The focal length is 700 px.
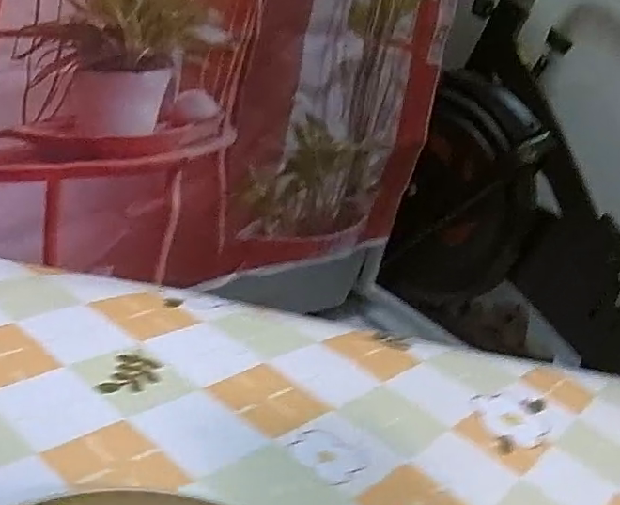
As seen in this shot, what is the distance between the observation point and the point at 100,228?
88.6cm

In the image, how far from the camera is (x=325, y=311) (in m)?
1.432

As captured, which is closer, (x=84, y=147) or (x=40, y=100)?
(x=40, y=100)

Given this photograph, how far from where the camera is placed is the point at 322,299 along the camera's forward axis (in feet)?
4.573

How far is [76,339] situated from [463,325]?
1.246 metres

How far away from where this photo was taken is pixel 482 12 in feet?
4.446

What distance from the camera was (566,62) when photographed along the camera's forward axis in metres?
1.536

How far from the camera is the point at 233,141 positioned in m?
1.011

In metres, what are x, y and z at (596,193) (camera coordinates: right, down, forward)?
(0.664, -0.157, 1.530)

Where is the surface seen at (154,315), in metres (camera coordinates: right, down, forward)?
(-0.103, 0.041, 0.456)

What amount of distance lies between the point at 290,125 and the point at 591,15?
0.867 metres

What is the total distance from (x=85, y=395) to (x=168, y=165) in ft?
1.977

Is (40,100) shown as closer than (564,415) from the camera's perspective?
No

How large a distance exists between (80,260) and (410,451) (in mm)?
611

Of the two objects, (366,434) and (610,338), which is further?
(610,338)

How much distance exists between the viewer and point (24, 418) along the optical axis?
333 mm

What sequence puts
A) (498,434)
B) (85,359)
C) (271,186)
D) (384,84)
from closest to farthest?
(85,359), (498,434), (271,186), (384,84)

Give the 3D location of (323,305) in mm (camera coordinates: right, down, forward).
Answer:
(27, 104, 1409)

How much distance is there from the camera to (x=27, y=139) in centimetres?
74.8

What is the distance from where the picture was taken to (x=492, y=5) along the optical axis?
1339mm

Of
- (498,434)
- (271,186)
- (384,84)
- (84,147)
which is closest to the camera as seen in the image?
(498,434)

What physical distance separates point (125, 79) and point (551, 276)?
93.9 cm

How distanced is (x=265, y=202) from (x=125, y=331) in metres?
0.706
